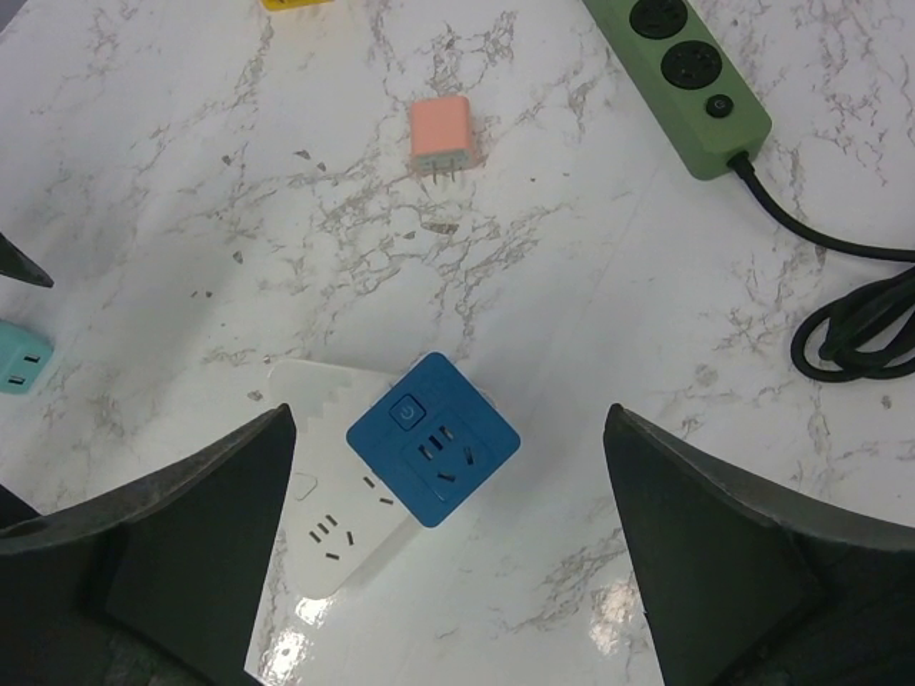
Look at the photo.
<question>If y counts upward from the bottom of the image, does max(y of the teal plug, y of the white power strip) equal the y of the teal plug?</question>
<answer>yes</answer>
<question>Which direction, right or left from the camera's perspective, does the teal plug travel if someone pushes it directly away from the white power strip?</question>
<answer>left</answer>
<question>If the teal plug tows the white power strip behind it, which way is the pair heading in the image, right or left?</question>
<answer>left</answer>
